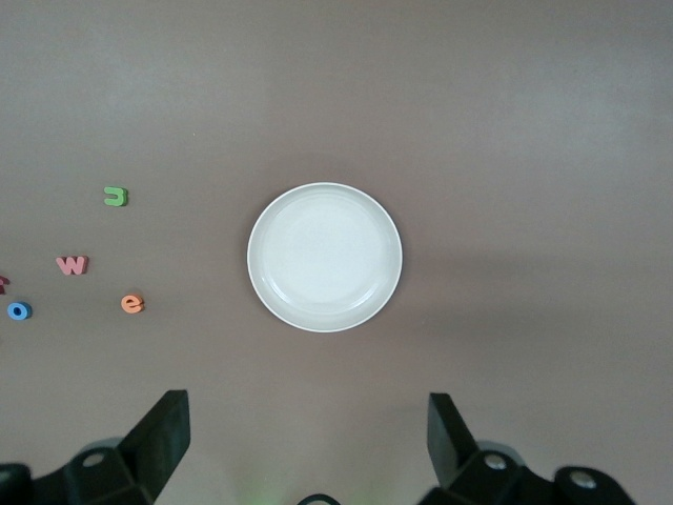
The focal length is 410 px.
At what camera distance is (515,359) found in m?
0.589

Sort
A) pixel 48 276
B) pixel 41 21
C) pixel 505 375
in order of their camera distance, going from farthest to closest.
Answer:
1. pixel 505 375
2. pixel 48 276
3. pixel 41 21

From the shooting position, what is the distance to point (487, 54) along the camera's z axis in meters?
0.494

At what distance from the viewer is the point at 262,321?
0.564 meters

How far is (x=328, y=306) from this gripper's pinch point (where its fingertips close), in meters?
0.394

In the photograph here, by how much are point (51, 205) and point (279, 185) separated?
0.966ft

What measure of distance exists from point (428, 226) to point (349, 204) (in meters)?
0.110

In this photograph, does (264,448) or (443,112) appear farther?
(264,448)

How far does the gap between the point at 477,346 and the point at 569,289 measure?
150mm

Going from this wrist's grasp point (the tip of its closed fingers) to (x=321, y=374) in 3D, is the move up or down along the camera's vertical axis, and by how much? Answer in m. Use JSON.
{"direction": "down", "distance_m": 0.113}

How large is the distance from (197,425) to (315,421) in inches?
6.93

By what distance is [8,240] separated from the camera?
526 mm

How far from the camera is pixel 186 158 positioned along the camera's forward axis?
1.675 ft

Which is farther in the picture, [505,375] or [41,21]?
[505,375]

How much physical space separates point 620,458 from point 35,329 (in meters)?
0.893

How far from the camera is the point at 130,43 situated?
0.478 m

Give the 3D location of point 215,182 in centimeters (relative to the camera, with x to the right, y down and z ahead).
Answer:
(-15.8, -9.1, 51.8)

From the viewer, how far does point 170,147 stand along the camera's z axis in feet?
1.663

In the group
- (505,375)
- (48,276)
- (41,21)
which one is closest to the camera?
(41,21)

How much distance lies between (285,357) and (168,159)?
1.007ft

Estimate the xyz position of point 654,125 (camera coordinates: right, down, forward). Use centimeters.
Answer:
(40.7, -16.6, 51.9)

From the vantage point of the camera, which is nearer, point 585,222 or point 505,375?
point 585,222

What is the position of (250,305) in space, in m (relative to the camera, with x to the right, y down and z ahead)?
(-0.121, 0.071, 0.558)

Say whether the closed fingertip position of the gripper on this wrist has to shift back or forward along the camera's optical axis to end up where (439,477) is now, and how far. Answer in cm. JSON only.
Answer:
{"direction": "back", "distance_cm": 3.5}

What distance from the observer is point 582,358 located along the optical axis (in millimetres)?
592

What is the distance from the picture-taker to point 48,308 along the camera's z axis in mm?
550

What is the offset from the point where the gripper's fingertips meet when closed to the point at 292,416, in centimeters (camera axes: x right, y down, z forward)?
(-5.8, 18.0, 43.6)
